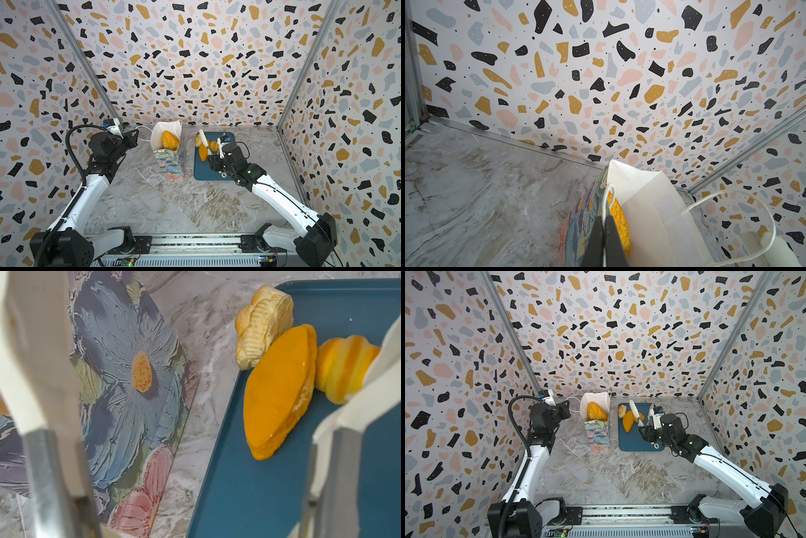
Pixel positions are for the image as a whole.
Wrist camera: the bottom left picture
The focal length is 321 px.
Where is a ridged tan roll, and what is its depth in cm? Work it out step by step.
Location: (261, 326)
Edges: (241, 310), (274, 341)
Apparent size = √((274 - 241)² + (341 - 310)²) = 45 px
Actual size ≈ 4.7 cm
Depth = focal length × actual size / apparent size = 321 × 4.7 / 45 = 33.5 cm
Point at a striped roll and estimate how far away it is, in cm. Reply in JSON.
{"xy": [343, 368], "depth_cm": 32.0}
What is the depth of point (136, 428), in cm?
31.7
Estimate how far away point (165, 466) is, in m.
0.38
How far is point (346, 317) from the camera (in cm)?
40.0
